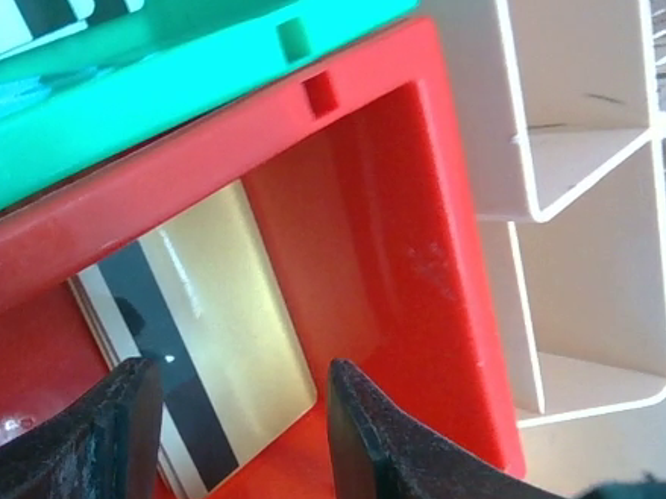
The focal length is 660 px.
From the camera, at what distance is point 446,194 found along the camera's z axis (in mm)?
141

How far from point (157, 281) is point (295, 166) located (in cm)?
4.6

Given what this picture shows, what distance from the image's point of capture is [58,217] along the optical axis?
0.084 metres

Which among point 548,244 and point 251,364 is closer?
point 251,364

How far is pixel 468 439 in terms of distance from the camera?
167mm

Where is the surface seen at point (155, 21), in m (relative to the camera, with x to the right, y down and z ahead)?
(-0.045, -0.057, 0.165)

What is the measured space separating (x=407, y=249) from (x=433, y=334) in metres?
0.023

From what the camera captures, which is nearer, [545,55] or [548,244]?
[545,55]

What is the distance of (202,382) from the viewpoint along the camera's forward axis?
7.04 inches

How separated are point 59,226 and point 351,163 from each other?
82 mm

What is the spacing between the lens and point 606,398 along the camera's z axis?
213mm

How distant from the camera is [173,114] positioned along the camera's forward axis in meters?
0.098

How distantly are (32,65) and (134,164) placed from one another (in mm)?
77

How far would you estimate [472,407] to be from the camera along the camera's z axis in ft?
0.532

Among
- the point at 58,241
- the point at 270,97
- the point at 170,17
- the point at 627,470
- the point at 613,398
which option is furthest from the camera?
the point at 627,470

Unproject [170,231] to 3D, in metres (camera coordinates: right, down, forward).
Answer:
(-0.043, -0.005, 0.170)

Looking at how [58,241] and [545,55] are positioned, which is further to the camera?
[545,55]

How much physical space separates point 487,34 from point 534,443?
0.588 ft

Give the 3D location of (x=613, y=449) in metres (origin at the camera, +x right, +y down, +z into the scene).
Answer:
(0.099, 0.071, 0.240)

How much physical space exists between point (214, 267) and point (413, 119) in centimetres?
7.3

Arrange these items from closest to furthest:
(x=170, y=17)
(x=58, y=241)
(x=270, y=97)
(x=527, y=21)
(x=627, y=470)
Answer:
(x=58, y=241), (x=270, y=97), (x=170, y=17), (x=527, y=21), (x=627, y=470)

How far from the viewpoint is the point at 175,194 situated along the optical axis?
0.095 m

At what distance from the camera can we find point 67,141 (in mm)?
87
